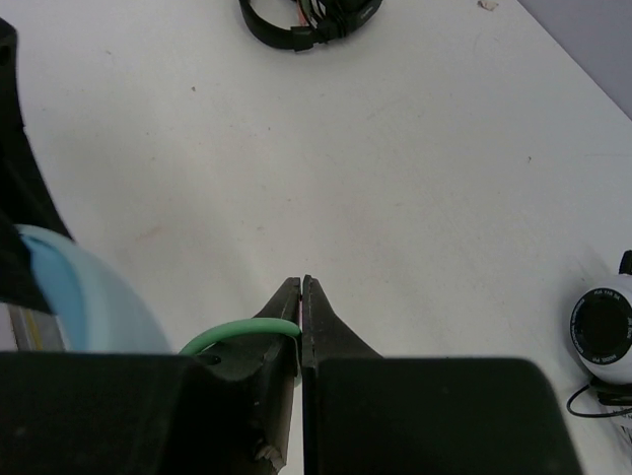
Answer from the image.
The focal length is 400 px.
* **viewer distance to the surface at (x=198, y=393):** 3.3 centimeters
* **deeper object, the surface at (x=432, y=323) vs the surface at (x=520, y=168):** the surface at (x=520, y=168)
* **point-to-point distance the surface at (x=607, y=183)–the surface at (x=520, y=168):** 10.7 centimeters
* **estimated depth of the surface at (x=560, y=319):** 39.6 centimeters
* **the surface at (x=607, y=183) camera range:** 46.7 centimeters
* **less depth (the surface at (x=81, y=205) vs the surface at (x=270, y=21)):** the surface at (x=81, y=205)
